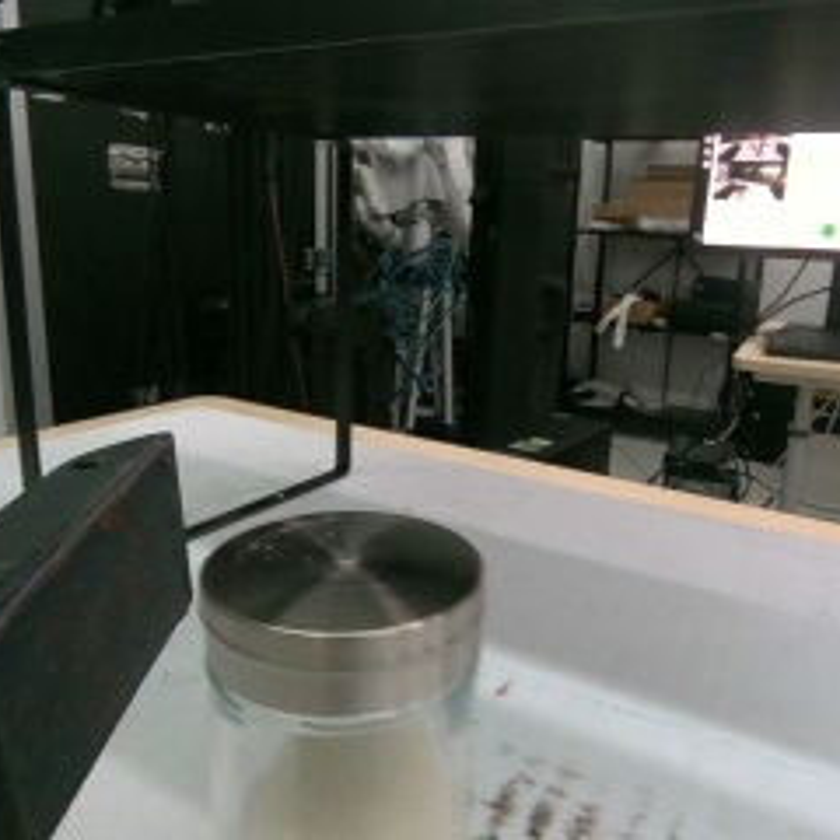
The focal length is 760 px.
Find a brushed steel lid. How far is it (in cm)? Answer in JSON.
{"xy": [337, 607], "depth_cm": 11.5}
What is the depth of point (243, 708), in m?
0.117
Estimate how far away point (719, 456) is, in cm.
162.0
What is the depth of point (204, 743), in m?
0.234
